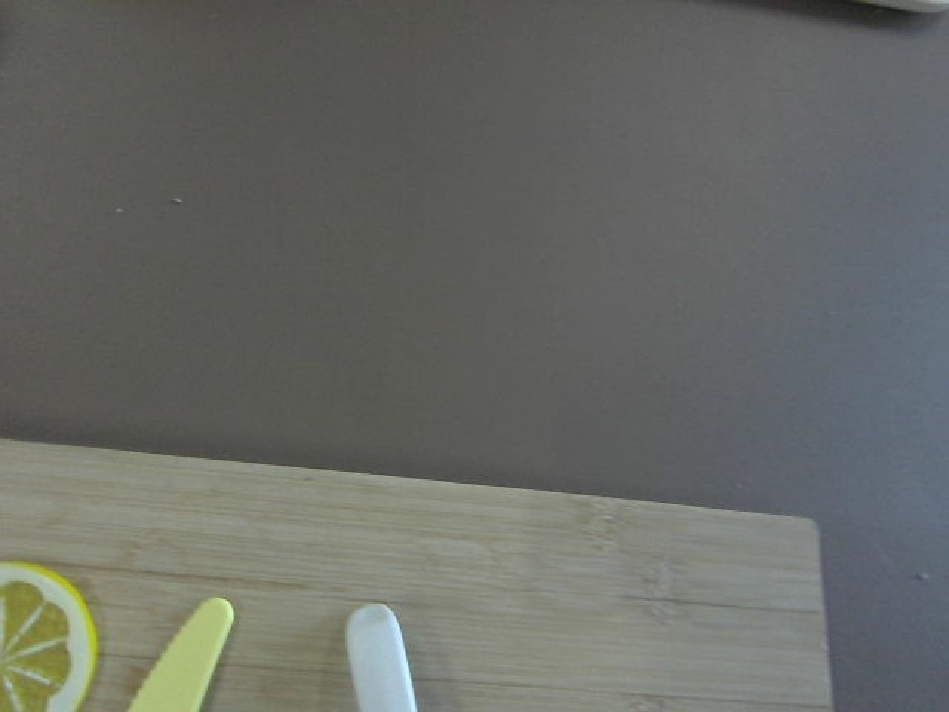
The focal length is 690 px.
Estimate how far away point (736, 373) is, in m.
0.272
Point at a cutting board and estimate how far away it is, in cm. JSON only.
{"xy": [549, 601], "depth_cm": 22.4}
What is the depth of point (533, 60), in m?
0.307
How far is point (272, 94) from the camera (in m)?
0.286
